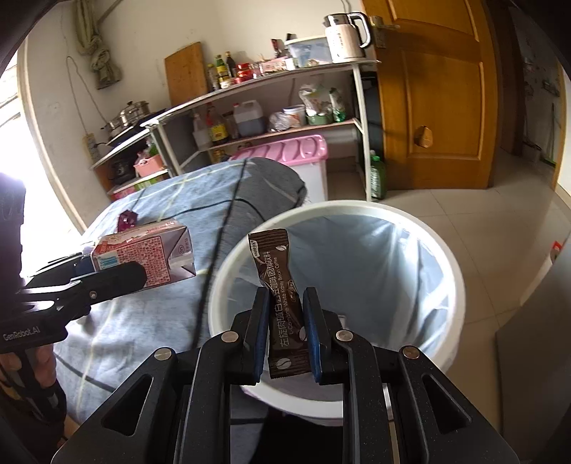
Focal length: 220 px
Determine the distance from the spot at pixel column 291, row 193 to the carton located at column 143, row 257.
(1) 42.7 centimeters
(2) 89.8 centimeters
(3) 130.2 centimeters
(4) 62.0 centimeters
1
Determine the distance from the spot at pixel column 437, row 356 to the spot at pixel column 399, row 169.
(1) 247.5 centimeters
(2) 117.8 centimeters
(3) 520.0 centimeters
2
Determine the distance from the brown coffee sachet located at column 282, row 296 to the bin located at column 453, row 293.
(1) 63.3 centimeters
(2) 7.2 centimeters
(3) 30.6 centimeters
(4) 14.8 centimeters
4
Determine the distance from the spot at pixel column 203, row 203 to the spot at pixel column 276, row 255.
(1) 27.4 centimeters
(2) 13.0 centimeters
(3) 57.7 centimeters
1
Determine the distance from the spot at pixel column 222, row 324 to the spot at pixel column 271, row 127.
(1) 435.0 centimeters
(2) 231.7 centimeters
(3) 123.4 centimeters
3
